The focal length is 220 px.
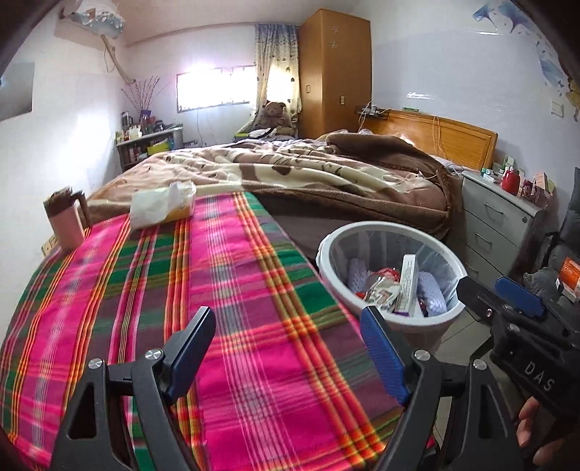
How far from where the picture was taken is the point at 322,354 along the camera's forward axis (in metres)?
0.189

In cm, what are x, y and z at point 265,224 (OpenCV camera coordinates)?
(-3.8, -4.7, 39.6)

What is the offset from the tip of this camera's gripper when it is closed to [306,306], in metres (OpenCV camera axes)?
(0.022, 0.026, 0.111)

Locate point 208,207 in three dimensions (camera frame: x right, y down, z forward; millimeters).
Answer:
(-171, -96, 463)

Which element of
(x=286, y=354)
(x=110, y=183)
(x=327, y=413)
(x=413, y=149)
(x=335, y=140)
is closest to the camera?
(x=327, y=413)

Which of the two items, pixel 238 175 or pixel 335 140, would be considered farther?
pixel 335 140

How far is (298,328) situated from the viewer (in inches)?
8.47

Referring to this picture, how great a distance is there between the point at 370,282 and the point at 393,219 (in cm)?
38.9

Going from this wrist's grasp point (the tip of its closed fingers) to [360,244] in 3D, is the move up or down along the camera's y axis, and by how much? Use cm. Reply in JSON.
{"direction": "up", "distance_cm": 4.6}

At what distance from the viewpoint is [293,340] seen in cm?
20.3

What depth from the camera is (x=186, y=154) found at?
130.5cm

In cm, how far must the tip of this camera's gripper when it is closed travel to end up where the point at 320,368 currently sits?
8.8

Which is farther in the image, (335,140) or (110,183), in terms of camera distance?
(335,140)

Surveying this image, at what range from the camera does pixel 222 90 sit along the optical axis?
207.6 cm

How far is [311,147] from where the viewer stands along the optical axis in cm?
116.6

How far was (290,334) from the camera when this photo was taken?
208mm

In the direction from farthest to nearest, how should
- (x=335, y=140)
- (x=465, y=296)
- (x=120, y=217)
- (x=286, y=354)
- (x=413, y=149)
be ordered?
1. (x=335, y=140)
2. (x=413, y=149)
3. (x=120, y=217)
4. (x=286, y=354)
5. (x=465, y=296)

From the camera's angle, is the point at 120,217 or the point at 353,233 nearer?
the point at 353,233

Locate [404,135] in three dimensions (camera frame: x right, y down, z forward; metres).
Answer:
(0.913, -0.902, 1.404)

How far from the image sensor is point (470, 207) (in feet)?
2.319

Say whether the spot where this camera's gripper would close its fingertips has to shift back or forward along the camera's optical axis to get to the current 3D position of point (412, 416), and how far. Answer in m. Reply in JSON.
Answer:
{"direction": "back", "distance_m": 0.088}

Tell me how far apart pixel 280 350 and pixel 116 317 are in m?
0.207

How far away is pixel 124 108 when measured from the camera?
1.670 m

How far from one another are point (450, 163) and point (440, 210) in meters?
0.435

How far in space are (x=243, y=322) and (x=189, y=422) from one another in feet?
0.389

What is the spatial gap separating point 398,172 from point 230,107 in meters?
2.212
